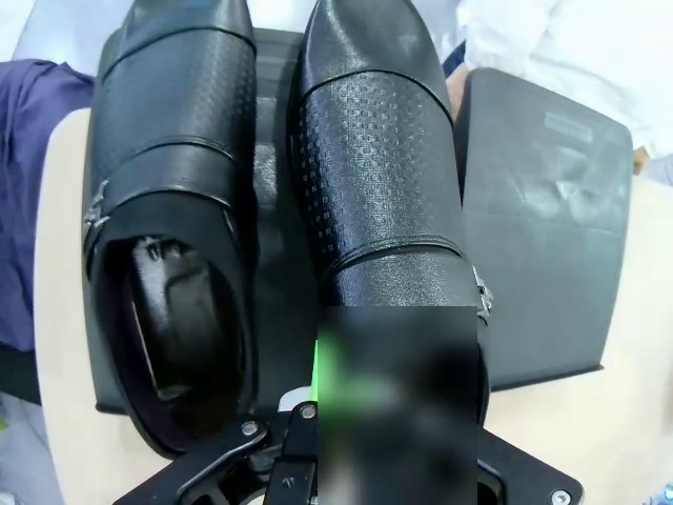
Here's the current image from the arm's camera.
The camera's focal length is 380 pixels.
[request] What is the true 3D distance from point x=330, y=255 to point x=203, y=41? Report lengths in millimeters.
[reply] 121 mm.
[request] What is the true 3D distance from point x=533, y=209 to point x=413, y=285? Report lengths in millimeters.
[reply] 200 mm.
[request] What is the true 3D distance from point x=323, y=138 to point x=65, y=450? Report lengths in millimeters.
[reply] 344 mm.
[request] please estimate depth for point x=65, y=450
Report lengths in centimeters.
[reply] 25.2 cm.
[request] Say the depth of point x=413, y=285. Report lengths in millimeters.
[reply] 121 mm.
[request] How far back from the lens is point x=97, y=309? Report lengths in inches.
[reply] 5.5 in.
